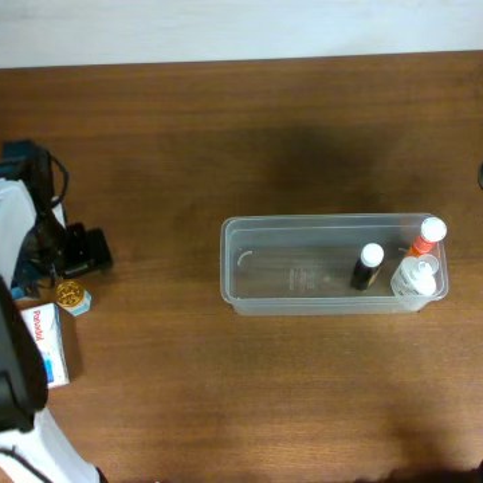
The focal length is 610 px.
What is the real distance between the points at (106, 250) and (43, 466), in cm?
33.2
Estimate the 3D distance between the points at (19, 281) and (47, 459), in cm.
29.3
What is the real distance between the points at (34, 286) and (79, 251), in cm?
11.4
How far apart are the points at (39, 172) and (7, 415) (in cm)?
29.3
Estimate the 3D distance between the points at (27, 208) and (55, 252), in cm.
14.5
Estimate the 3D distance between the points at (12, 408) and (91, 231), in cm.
39.9
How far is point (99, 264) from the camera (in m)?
0.83
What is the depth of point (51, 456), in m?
0.58
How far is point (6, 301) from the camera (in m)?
0.49
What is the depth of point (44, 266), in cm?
78.7
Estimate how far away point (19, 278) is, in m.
0.80
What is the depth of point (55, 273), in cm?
80.1
